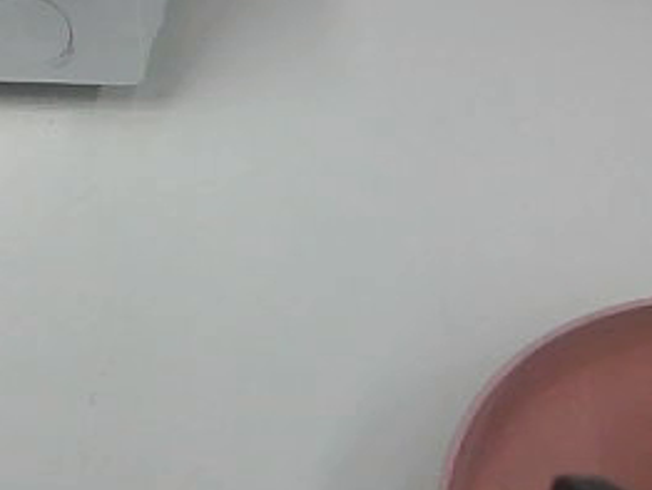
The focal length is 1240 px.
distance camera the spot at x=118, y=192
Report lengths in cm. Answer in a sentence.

The camera depth at the spot at x=118, y=192 is 49.6cm.

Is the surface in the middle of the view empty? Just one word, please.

Yes

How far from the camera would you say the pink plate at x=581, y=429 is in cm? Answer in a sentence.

The photo places the pink plate at x=581, y=429 at a depth of 40.6cm.

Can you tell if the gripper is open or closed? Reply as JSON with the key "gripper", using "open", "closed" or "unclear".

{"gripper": "unclear"}

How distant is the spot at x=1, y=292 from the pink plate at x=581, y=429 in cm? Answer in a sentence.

Measured in 3D, the distance from the pink plate at x=581, y=429 to the spot at x=1, y=292 is 21.2cm.

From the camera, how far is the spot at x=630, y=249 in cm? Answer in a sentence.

Measured from the camera, the spot at x=630, y=249 is 47.2cm away.

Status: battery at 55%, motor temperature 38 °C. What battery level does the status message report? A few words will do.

Battery at 55%

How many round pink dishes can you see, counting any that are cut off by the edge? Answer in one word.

One

